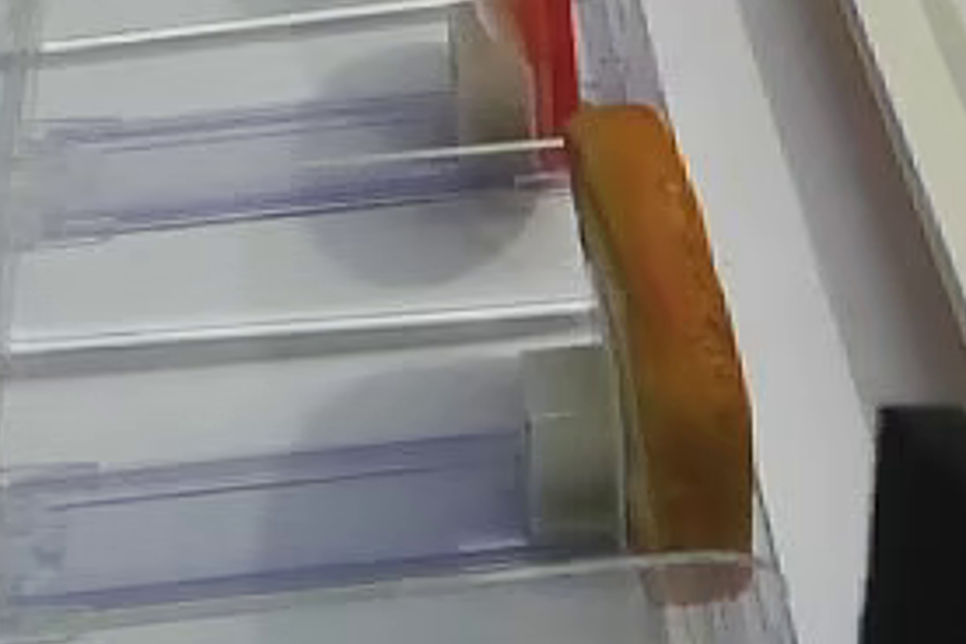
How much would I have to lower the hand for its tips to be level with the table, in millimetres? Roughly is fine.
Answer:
About 230 millimetres.
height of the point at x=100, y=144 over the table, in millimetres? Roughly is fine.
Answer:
About 0 millimetres.
